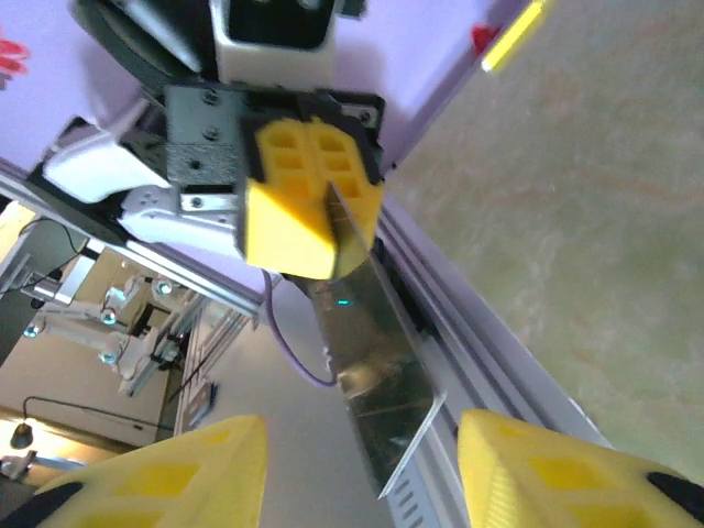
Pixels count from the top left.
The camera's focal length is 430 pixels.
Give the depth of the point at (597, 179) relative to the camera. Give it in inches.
14.0 inches.
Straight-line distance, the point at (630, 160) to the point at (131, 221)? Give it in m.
0.486 meters.
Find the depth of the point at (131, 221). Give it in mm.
469 millimeters.
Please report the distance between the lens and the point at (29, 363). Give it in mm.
2781 millimeters.
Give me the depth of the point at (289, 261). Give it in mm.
150 millimeters.
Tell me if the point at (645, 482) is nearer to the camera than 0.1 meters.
Yes.
